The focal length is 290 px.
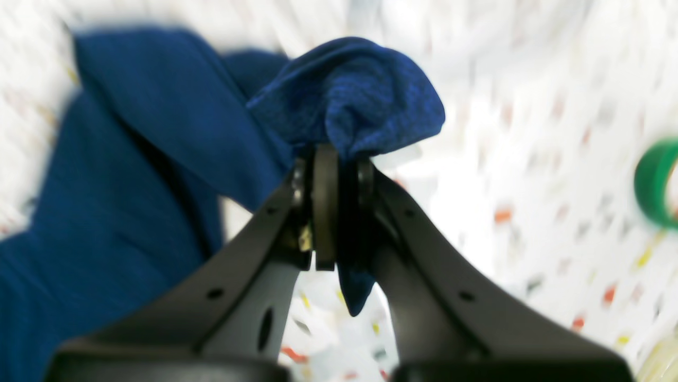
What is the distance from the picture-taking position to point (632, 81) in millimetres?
153

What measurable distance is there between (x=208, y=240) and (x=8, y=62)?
6.32 inches

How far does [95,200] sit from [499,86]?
0.234m

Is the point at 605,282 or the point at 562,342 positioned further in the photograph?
the point at 605,282

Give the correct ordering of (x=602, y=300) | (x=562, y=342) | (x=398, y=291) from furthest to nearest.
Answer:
(x=602, y=300) → (x=398, y=291) → (x=562, y=342)

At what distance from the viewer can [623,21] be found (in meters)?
0.148

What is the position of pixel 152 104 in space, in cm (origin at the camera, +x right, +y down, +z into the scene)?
(-9.7, -4.5, 15.0)

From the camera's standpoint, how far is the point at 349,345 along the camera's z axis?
7.29 inches

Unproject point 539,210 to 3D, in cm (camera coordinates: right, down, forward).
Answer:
(11.5, 1.1, 16.7)

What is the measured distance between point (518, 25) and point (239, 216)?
7.10 inches

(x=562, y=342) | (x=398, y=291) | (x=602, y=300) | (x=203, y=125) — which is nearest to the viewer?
(x=562, y=342)

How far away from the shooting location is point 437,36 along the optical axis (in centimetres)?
15.3

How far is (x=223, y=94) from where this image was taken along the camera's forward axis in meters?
0.147

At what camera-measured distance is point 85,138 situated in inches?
6.22

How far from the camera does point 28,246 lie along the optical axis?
0.565 ft

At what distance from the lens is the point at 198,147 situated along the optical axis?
152mm

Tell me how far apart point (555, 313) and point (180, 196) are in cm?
23.2

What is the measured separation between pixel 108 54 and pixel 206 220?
100 mm

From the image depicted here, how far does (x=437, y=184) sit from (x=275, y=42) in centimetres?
12.1

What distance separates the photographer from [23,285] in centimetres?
17.6

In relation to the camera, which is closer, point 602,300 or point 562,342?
point 562,342

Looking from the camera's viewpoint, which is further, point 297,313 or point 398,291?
point 297,313

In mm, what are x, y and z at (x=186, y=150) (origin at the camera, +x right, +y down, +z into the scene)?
(-81, -21, 152)
